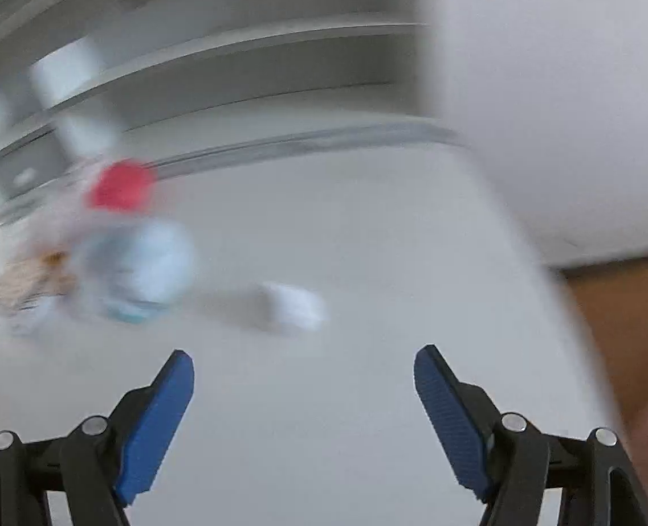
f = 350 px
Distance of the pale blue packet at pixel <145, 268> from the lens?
Maybe 0.215 m.
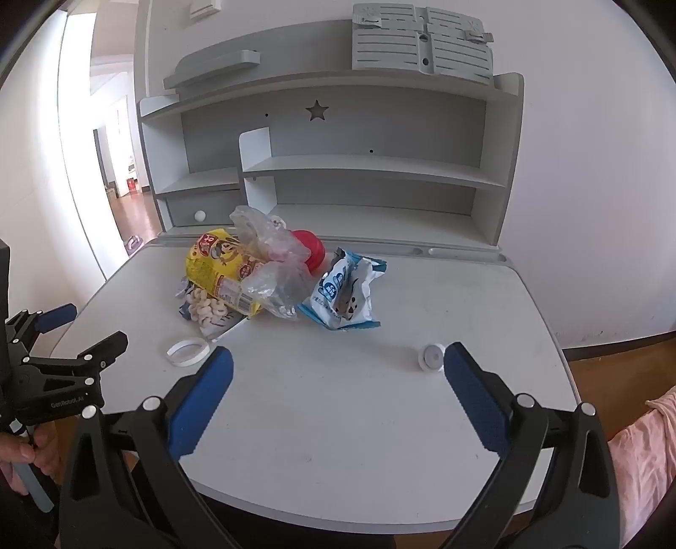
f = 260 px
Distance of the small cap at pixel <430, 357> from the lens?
Maybe 0.248 m.
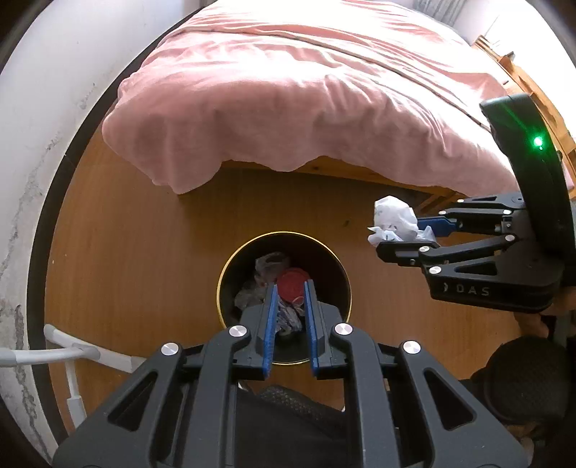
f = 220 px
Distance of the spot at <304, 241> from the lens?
Maybe 0.428 m.
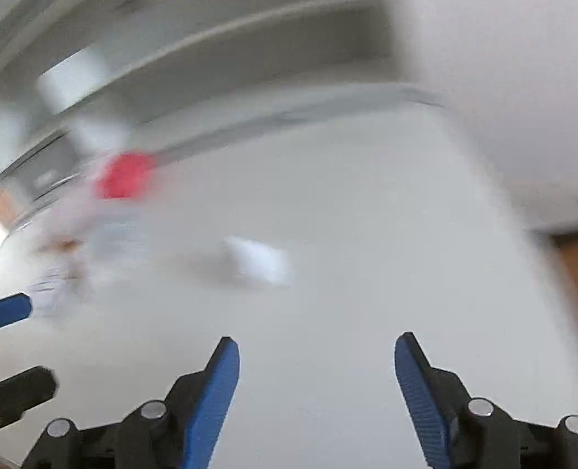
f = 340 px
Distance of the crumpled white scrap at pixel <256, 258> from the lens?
Maybe 0.213 m.
